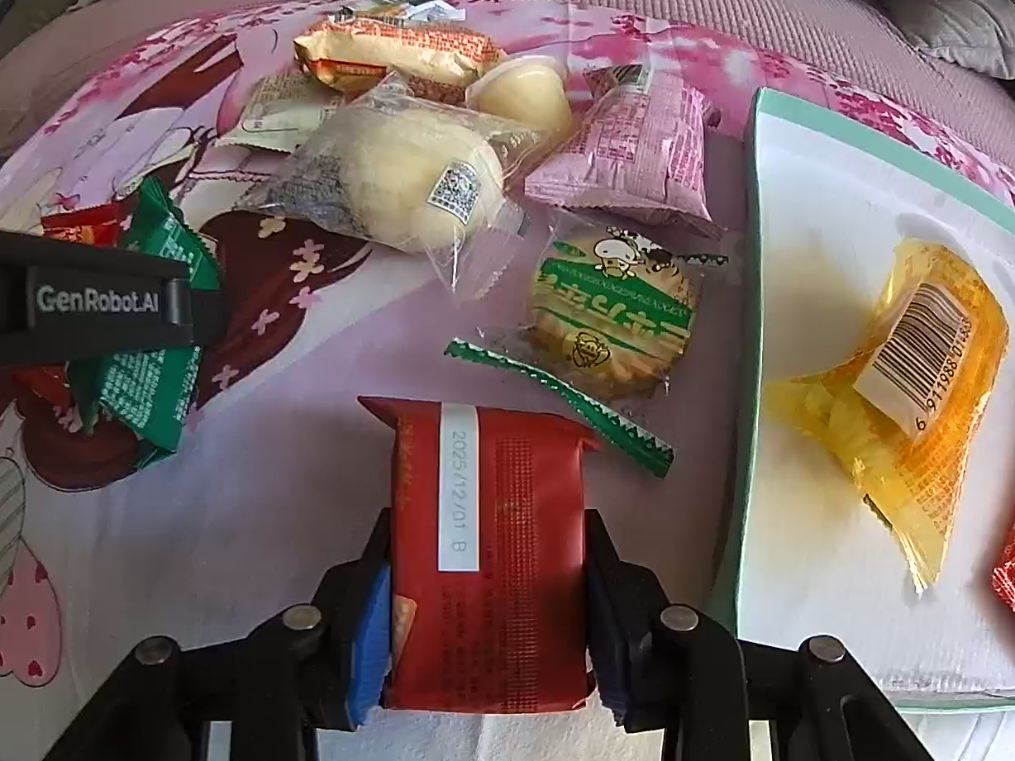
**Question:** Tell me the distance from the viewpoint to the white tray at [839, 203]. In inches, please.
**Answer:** roughly 7.0 in

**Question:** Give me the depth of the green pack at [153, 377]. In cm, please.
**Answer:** roughly 12.8 cm

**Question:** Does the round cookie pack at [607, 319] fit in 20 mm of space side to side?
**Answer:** no

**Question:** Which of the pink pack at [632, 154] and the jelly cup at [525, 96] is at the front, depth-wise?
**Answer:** the pink pack

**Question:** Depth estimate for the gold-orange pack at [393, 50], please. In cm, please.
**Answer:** roughly 17.4 cm

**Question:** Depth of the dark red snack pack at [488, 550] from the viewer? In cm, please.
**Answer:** roughly 9.7 cm

